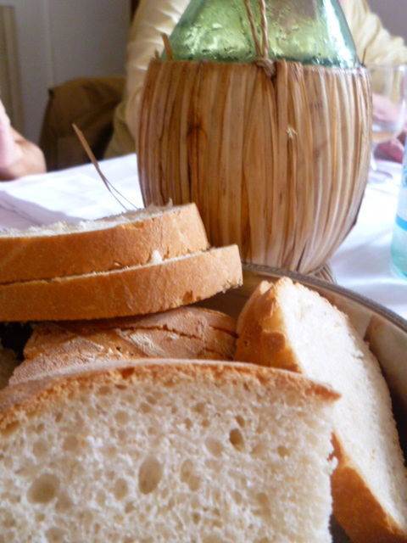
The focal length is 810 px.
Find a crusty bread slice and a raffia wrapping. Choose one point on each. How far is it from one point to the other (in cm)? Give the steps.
Crusty bread slice: at (128, 339), depth: about 41.5 cm
Raffia wrapping: at (259, 153), depth: about 47.2 cm
Offset in the image plane: about 12.6 cm
Depth offset = 47.2 - 41.5 = 5.7 cm
Total distance = sqrt(offset in the image plane^2 + depth offset^2) = sqrt(12.6^2 + 5.7^2) = 13.8 cm
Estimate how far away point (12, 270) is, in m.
0.427
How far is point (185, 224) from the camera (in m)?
0.461
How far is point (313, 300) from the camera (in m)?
0.462
